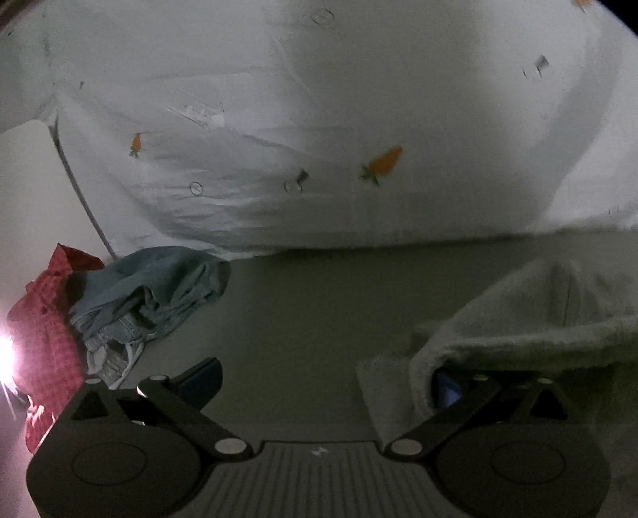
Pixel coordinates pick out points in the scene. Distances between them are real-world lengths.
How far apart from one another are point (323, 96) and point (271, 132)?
10.0cm

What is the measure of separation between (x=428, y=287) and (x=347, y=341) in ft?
0.475

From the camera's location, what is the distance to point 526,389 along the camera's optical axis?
79mm

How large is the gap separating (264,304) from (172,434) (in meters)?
0.420

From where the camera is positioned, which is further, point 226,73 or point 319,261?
point 319,261

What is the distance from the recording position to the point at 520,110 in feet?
0.962

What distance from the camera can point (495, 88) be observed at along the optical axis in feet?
0.947

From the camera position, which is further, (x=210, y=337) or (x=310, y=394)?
(x=210, y=337)

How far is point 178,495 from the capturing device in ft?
0.136

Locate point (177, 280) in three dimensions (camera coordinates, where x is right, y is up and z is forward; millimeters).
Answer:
(-250, 14, 472)

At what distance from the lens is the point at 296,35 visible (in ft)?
0.994

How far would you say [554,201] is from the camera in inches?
14.19

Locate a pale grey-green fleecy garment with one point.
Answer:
(530, 319)

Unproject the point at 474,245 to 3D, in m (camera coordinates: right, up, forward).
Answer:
(0.257, 0.073, 0.451)

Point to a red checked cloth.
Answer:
(44, 327)

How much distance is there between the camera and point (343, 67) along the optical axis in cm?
32.9

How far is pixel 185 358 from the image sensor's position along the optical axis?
40.8 cm

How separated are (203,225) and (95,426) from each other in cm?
54.9
